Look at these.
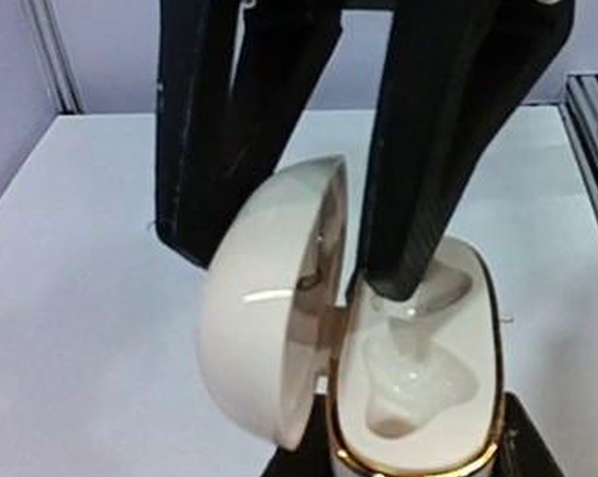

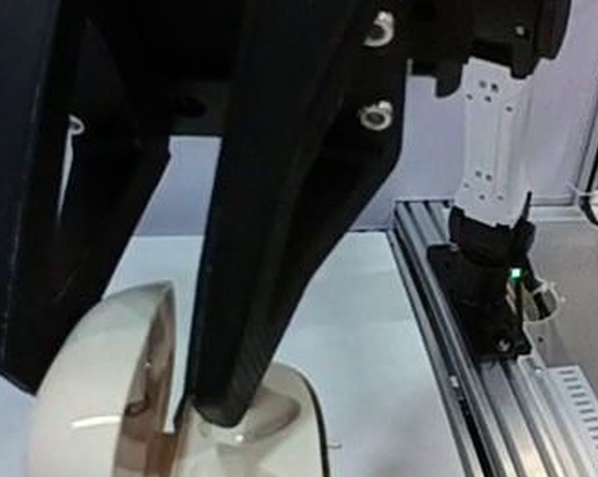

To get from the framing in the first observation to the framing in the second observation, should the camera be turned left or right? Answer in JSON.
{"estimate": "right"}

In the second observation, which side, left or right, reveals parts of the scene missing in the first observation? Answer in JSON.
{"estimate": "right"}

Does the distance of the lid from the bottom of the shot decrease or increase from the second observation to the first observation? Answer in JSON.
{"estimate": "increase"}

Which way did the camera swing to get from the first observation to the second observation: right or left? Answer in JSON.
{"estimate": "right"}

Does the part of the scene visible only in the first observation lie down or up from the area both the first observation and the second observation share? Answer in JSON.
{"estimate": "down"}

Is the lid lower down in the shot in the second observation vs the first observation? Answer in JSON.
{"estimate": "yes"}

